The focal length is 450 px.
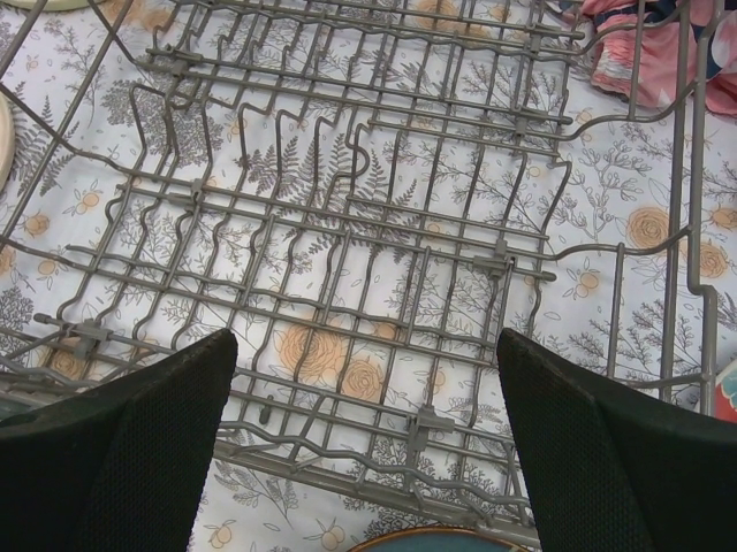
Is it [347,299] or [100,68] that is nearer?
[347,299]

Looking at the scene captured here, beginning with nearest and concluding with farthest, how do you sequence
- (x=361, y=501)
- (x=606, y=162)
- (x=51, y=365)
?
1. (x=361, y=501)
2. (x=51, y=365)
3. (x=606, y=162)

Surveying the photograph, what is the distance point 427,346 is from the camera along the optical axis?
0.309 meters

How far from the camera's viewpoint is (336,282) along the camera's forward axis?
0.317m

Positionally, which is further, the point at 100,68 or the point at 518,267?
the point at 100,68

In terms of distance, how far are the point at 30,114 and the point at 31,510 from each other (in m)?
0.377

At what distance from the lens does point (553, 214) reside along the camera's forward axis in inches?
13.27

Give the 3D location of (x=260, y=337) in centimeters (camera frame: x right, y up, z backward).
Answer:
(-7.5, -3.9, -31.4)

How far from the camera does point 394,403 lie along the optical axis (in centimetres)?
29.9

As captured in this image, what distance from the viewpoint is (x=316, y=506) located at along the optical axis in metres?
0.281

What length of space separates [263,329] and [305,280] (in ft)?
0.150

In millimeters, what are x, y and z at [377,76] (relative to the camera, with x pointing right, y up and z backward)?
(7, 172, -379)

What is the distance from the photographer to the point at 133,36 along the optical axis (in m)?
0.402

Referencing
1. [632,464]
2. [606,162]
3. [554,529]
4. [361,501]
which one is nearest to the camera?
[632,464]

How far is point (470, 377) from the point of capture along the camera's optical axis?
0.301 m

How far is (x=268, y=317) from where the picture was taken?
319 mm

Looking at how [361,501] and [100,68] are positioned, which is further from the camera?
[100,68]

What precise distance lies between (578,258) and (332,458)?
0.725 feet

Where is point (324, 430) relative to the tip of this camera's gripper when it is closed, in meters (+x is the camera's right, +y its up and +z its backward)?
(-0.028, -0.078, -0.144)

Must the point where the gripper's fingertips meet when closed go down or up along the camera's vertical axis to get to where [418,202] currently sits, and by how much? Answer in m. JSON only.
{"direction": "up", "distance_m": 0.078}

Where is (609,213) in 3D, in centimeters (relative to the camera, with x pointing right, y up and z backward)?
(18.0, 5.1, -33.6)

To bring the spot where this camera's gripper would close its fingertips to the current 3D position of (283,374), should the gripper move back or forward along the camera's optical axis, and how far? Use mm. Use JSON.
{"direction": "forward", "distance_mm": 157}

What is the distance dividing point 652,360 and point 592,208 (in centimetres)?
11.6

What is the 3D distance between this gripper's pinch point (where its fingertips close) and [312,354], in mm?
167

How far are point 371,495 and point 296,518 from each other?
0.094 m

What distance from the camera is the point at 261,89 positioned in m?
0.373

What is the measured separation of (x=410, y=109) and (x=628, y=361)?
0.244 m
